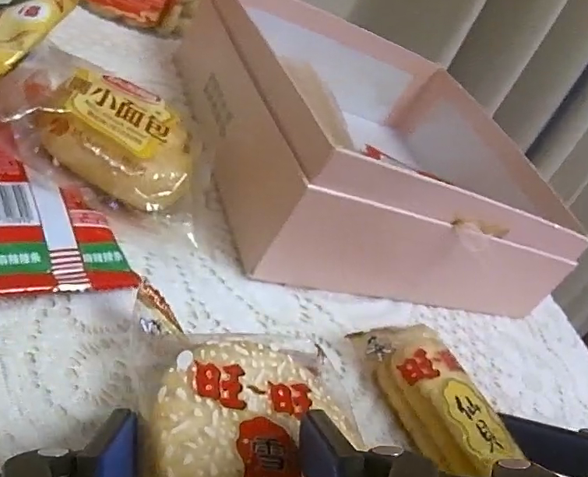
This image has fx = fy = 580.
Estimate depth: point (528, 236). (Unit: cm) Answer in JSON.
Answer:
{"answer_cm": 28.8}
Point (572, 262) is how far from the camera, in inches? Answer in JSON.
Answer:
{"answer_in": 12.7}
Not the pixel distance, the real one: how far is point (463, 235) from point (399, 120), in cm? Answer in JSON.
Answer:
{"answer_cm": 23.1}
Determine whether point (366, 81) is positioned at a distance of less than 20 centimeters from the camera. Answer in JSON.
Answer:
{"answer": false}
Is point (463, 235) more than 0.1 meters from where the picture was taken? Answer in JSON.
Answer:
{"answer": true}
